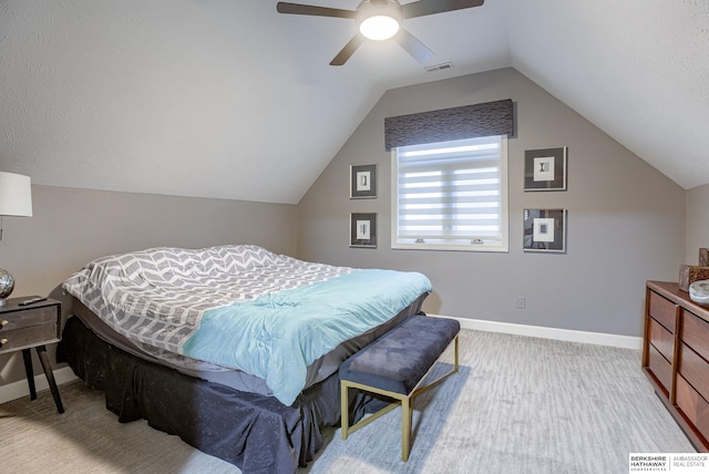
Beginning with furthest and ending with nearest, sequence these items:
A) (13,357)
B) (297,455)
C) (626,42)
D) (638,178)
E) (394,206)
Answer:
1. (394,206)
2. (638,178)
3. (13,357)
4. (626,42)
5. (297,455)

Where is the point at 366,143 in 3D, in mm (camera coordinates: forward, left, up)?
(4590, -150, 1203)

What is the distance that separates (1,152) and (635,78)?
403 centimetres

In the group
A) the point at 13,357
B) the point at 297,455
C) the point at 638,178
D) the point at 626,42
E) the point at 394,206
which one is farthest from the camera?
the point at 394,206

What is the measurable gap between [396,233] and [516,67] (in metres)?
2.19

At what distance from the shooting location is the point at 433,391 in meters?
2.54

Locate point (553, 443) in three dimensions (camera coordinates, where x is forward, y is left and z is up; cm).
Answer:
(195, -109, -113)

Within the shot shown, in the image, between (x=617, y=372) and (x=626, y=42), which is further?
(x=617, y=372)

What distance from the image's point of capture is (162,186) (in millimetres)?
3338

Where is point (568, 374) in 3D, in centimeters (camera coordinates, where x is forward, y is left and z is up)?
(280, -168, -108)

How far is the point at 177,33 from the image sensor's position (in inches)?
93.2

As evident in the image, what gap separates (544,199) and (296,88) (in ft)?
9.01

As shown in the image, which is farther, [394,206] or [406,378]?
[394,206]

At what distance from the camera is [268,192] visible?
4.52 meters

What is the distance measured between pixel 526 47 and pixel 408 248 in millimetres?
2348

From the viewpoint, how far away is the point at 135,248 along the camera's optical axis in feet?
10.4

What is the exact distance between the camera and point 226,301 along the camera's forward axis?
215 centimetres

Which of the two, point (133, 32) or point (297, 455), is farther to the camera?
point (133, 32)

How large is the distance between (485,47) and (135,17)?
287cm

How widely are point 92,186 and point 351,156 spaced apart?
2.83 metres

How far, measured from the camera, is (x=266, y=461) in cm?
162

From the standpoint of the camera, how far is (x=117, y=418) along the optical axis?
2213mm

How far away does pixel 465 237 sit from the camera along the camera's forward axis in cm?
409
